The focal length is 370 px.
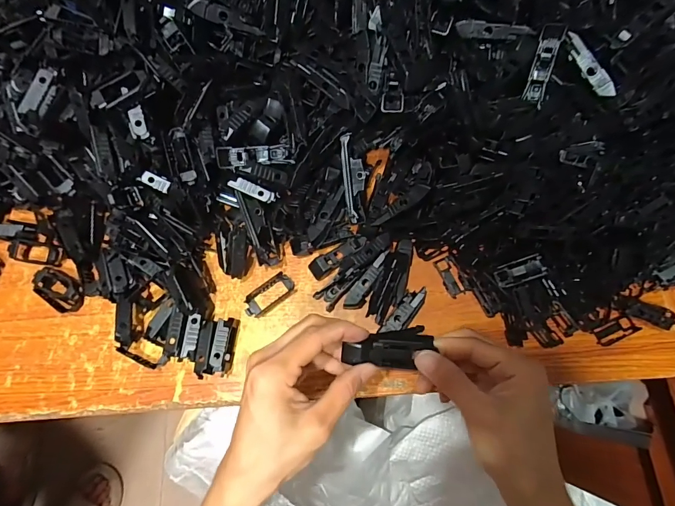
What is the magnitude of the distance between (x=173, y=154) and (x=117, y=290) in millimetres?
135

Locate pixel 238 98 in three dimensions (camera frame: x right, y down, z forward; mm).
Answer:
(-92, -143, 345)

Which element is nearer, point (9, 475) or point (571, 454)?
point (571, 454)

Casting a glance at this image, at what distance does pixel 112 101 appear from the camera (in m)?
0.307

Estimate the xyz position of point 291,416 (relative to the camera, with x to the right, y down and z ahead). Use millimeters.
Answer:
(-27, 97, 222)

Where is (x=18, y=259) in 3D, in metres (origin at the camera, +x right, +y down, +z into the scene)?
(-0.322, 0.007, 0.378)

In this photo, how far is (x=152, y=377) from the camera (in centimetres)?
34.4

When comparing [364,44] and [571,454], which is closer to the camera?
[364,44]

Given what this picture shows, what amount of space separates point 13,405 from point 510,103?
0.531 meters

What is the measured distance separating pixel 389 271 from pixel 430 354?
0.106m

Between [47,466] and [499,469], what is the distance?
1012 mm

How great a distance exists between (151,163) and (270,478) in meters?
0.279

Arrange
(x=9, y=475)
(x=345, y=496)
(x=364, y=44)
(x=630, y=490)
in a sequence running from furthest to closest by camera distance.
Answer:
(x=9, y=475), (x=630, y=490), (x=345, y=496), (x=364, y=44)

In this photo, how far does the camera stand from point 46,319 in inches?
14.29

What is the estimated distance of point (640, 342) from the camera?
333 millimetres

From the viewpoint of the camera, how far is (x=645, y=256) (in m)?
0.327

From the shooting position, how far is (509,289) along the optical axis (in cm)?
32.8

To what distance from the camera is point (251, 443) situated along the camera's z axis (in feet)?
0.715

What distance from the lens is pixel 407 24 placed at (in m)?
0.340

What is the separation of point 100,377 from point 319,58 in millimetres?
356

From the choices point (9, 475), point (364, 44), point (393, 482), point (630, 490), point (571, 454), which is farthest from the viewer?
point (9, 475)

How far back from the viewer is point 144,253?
1.135ft

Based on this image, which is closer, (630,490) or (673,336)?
(673,336)
